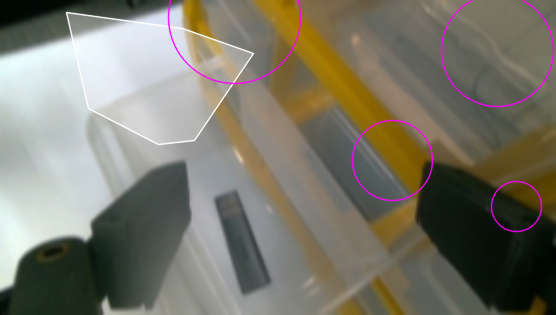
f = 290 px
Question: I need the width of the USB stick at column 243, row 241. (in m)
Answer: 0.016 m

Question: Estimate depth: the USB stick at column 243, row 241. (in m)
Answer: 0.176 m

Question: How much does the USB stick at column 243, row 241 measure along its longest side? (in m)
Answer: 0.061 m

